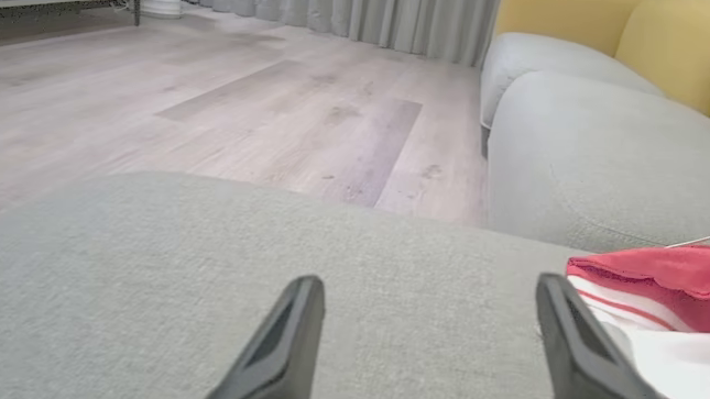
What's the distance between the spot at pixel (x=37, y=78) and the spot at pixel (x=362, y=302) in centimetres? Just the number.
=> 189.2
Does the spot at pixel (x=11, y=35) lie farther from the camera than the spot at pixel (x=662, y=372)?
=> Yes.
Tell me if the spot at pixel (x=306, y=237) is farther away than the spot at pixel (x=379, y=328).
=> Yes.
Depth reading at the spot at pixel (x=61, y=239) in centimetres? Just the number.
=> 35.3
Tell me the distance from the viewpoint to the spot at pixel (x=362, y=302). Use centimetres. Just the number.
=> 30.5
